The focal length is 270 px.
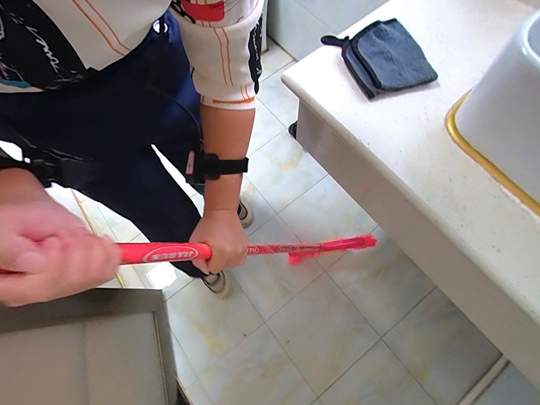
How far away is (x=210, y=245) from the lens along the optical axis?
374 mm

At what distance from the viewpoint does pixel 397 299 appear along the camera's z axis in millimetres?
939

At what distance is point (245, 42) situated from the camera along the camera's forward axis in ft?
0.923

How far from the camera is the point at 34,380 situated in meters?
0.499

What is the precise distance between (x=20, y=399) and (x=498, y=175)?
0.836 m

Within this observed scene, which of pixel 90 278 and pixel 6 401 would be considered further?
pixel 6 401

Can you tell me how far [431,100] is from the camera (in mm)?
386

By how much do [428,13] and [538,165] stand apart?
0.312 m

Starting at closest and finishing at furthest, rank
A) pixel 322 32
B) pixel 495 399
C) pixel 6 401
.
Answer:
pixel 6 401
pixel 495 399
pixel 322 32

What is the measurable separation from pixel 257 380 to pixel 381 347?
17.73 inches

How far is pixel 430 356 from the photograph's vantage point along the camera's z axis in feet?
2.926

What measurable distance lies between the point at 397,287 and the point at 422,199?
716mm

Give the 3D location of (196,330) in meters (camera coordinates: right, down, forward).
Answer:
(-0.277, 0.479, 1.001)

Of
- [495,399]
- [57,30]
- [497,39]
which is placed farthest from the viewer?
[495,399]

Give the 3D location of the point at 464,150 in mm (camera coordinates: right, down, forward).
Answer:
(259, -69, 358)

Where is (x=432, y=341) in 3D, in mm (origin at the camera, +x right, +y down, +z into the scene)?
(540, 464, 893)

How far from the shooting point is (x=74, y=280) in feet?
0.665

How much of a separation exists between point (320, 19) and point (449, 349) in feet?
4.099

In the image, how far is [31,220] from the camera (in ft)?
0.655

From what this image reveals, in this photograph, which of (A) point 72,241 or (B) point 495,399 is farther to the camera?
(B) point 495,399

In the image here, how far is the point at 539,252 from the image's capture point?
1.036 feet

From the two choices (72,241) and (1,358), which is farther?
(1,358)

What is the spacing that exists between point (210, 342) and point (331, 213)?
26.67 inches
